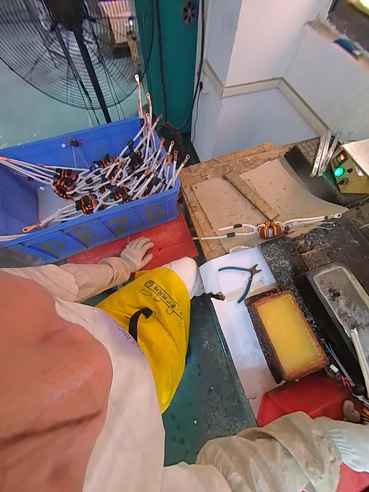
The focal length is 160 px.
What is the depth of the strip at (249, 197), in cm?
71.9
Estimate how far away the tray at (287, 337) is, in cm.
48.5
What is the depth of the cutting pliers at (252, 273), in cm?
57.2
